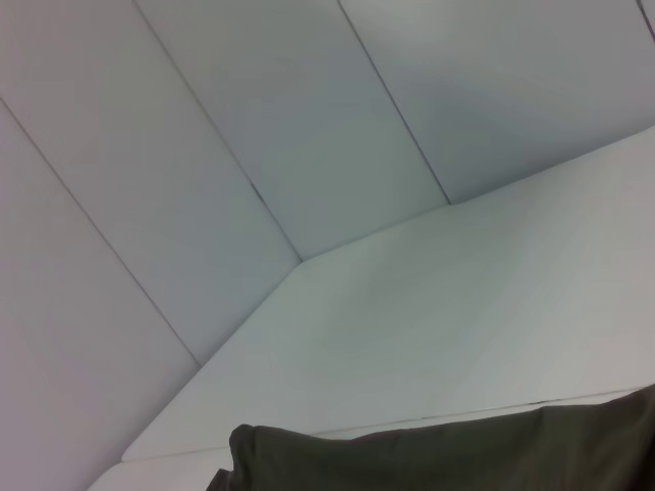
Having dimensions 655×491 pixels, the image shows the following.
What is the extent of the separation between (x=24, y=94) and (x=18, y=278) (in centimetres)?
33.1

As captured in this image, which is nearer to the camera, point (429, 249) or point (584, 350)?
point (584, 350)

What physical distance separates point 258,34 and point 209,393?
704mm

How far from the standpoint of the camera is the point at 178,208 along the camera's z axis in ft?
4.18

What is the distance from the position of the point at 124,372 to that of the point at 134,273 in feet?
0.61

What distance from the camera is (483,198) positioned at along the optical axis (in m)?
1.15

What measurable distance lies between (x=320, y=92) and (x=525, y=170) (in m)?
0.43

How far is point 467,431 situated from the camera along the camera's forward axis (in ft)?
1.58

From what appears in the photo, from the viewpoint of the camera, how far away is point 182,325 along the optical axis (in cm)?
121.9

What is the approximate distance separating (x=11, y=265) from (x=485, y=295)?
726mm

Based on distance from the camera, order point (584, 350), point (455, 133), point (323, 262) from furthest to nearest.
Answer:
1. point (323, 262)
2. point (455, 133)
3. point (584, 350)

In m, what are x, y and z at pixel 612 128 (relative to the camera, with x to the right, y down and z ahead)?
(0.467, -0.200, 1.049)

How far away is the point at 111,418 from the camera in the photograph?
3.386 ft

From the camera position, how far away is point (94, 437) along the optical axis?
3.279ft

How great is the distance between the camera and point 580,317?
0.61 metres

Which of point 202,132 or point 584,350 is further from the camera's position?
point 202,132

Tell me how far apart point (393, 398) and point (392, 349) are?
0.12m

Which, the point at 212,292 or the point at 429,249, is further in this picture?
the point at 212,292

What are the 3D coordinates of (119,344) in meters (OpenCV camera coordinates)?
(-0.376, 0.169, 1.093)

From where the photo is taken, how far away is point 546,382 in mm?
550

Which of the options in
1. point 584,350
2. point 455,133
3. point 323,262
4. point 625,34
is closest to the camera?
point 584,350

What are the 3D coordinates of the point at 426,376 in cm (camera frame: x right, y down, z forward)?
(10.0, 14.1, 67.5)

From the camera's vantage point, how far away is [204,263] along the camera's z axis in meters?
1.29
